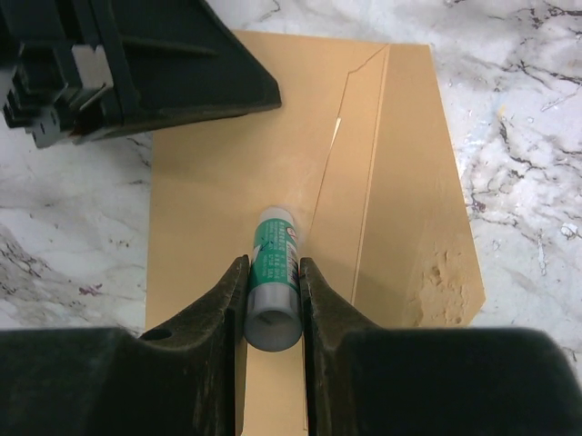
- pixel [551, 32] distance from viewpoint: 15.9 cm
- distance camera to pixel [311, 24]: 16.6 cm
- pixel [290, 327] or pixel [380, 205] farther away: Pixel [380, 205]
- range to pixel [427, 302]: 18.3 cm
- camera depth of pixel [538, 112]: 16.5 cm
- spatial distance pixel [538, 112] to pixel [380, 205]: 8.5 cm
- distance camera to pixel [451, 96]: 16.7 cm
